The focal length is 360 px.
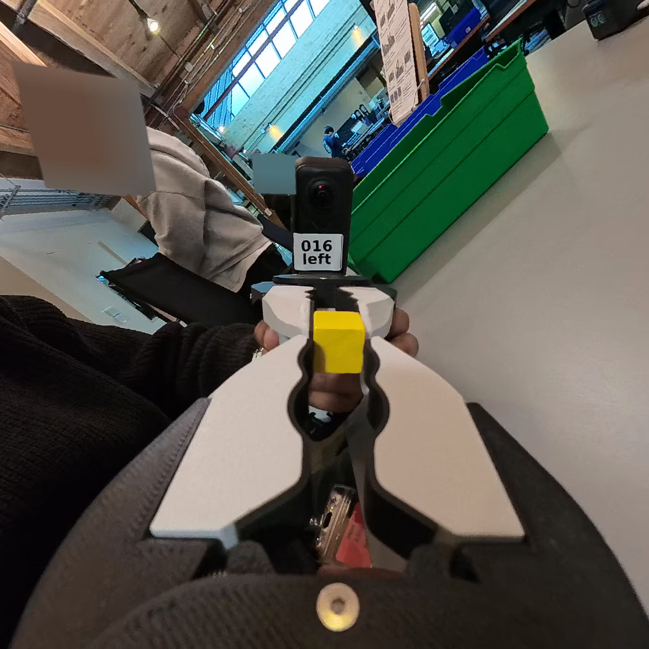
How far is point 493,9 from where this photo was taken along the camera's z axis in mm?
3948

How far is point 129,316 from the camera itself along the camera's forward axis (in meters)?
4.300

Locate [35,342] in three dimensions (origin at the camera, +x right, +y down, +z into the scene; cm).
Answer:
(-25.2, 1.8, 32.5)

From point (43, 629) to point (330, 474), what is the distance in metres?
0.365

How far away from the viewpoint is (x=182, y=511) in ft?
0.213

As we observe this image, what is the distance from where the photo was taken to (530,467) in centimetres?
7.3

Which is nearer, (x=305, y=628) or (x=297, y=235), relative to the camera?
(x=305, y=628)

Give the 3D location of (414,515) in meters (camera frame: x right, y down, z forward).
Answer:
(0.017, 0.036, 0.063)

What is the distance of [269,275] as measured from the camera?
1.441m

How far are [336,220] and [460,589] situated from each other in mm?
257

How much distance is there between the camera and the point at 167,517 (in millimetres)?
64

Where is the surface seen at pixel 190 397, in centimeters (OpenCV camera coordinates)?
(-15.2, 8.6, 41.1)

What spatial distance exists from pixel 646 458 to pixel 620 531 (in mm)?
31

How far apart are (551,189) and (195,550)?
0.407m

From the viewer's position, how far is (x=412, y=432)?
83mm

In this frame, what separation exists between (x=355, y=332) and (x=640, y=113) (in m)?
0.373

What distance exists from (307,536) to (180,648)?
32.5 cm

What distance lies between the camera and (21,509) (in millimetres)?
204

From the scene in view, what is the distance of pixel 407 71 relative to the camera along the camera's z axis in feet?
3.630
